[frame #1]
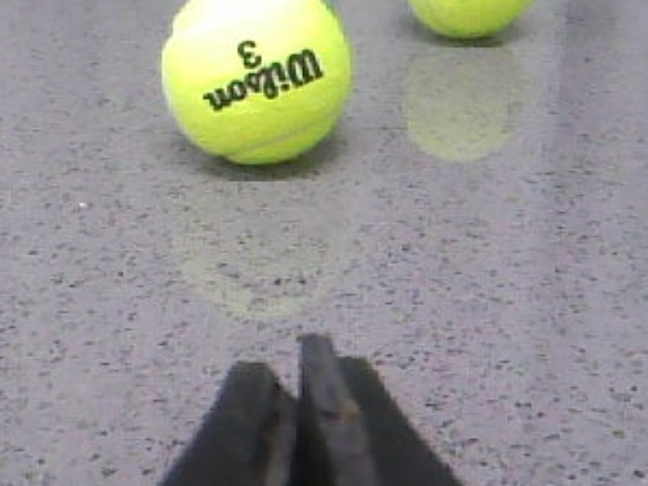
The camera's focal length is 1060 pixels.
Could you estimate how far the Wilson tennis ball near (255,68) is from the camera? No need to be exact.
about 36 cm
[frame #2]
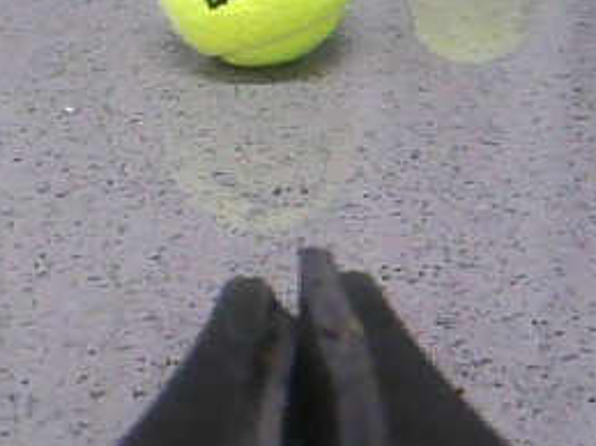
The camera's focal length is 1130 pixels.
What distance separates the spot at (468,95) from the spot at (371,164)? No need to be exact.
about 6 cm
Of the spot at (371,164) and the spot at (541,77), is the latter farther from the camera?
yes
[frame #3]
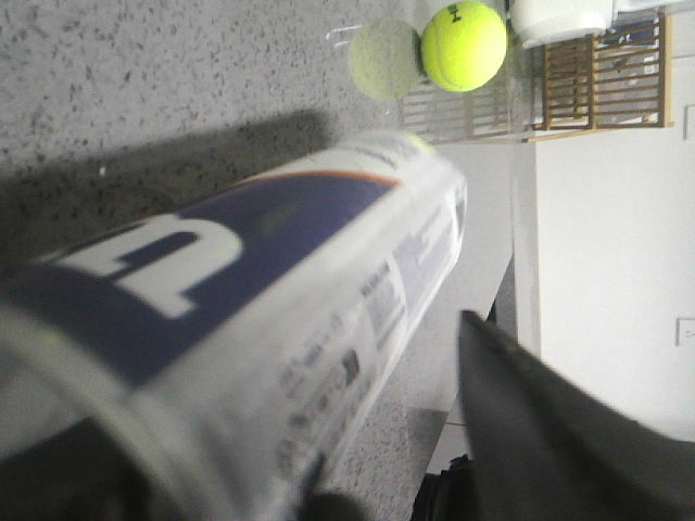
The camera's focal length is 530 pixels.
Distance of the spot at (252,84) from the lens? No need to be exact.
about 20 cm
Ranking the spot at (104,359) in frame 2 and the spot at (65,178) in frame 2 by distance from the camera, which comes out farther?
the spot at (65,178) in frame 2
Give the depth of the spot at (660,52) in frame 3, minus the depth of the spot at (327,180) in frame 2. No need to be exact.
62 cm
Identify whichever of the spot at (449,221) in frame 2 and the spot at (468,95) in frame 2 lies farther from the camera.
the spot at (468,95) in frame 2
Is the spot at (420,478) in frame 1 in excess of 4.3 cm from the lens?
yes
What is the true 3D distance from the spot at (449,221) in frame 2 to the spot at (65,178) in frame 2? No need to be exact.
about 11 cm
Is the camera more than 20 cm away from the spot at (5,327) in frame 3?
no
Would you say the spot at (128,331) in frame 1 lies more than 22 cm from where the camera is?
yes
